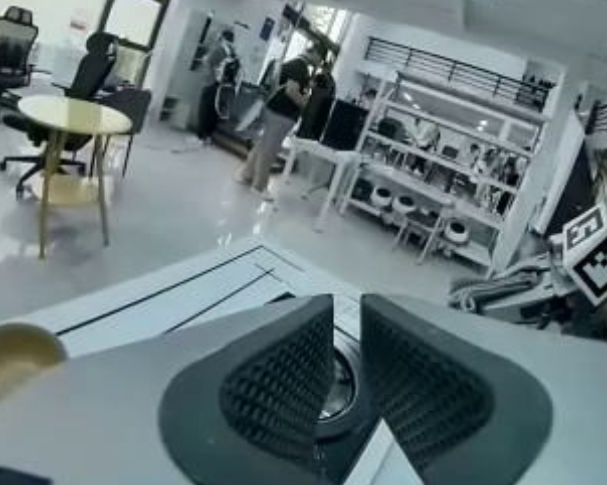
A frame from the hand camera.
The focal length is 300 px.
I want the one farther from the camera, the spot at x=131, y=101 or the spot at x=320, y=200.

the spot at x=320, y=200

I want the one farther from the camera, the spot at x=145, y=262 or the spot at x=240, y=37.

the spot at x=240, y=37

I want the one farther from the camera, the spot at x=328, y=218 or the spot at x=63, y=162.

the spot at x=328, y=218

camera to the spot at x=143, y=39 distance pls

Roughly 3.92m from the viewpoint.

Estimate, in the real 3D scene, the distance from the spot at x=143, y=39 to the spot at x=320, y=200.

About 3.86m apart.

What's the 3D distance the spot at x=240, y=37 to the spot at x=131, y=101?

I'd say 3.48m.

